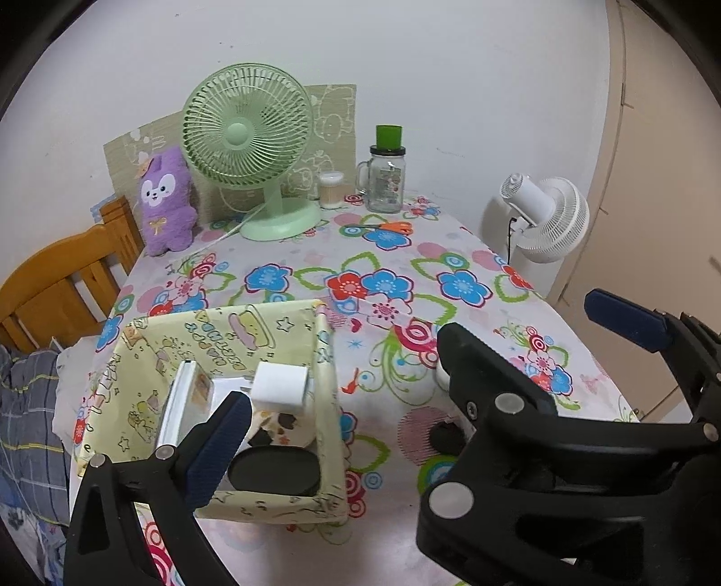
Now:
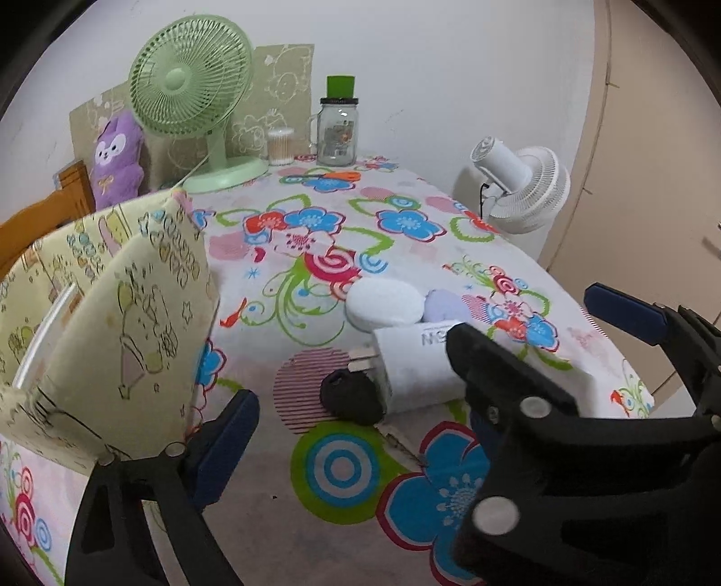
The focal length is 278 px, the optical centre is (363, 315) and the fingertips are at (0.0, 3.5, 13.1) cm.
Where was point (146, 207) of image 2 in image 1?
[286, 312]
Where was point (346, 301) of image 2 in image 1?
[434, 369]
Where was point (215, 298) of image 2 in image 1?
[335, 370]
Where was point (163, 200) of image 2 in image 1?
[304, 309]
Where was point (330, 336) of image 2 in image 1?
[427, 397]
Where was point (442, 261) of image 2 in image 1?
[493, 325]
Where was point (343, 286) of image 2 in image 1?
[428, 355]
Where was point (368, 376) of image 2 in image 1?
[457, 425]
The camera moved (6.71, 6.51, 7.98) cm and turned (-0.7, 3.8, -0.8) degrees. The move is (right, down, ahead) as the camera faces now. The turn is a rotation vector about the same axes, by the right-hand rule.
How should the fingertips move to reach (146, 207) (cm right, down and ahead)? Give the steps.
Same point in image 1: (286, 312)
Lens distortion: too large to triangulate
Depth by eye ≈ 13.1 cm
Right of the camera ≈ -14.3 cm
Down from the camera ≈ -7.1 cm
Offset = (right, down, depth) - fingertips = (-14.3, -7.1, 13.1) - (0.0, 3.5, 13.1) = (-14.3, -10.6, 0.0) cm
Between the fingers? no
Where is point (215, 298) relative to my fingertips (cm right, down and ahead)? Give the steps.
Same point in image 1: (335, 370)
Lens distortion: too large to triangulate
Depth by eye ≈ 19.2 cm
Right of the camera ≈ -11.4 cm
Down from the camera ≈ -1.3 cm
Offset = (right, down, depth) - fingertips = (-11.4, -1.3, 19.2) - (0.0, 3.5, 13.1) = (-11.4, -4.8, 6.1) cm
Between the fingers? no
